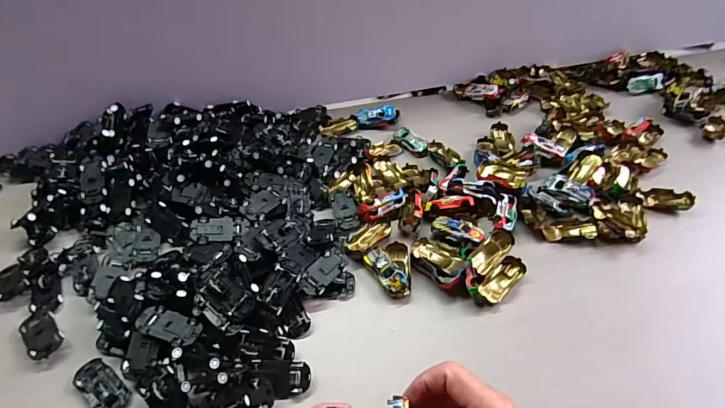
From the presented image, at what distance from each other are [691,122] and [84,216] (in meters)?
0.901

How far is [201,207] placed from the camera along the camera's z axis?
0.505 meters

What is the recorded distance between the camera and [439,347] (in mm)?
422

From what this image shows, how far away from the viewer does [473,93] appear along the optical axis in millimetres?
696

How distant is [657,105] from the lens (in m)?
0.683

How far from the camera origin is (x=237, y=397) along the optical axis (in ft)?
1.185

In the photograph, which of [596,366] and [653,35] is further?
[653,35]

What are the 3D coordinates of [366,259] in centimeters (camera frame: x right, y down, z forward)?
(0.5, 6.5, 47.9)

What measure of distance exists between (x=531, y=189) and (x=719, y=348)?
0.251 metres

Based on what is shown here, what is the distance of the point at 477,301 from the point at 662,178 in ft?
1.106

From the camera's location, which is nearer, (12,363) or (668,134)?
(12,363)

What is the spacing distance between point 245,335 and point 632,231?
0.453 metres

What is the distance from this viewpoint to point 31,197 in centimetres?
56.8

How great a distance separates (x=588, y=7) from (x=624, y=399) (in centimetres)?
94.0

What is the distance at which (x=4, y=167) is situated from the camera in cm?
59.7

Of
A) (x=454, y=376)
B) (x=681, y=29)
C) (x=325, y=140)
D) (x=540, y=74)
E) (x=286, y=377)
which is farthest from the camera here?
(x=681, y=29)

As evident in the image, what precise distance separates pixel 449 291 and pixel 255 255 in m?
0.220

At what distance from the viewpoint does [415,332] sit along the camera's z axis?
432 millimetres

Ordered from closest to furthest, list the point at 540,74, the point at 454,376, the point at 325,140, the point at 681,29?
the point at 454,376, the point at 325,140, the point at 540,74, the point at 681,29

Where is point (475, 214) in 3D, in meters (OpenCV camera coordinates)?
(0.145, 0.013, 0.526)

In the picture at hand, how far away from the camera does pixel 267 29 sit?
1.113 m

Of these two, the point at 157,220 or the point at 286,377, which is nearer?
the point at 286,377

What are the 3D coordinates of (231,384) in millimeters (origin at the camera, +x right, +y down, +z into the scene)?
(-120, 165, 376)
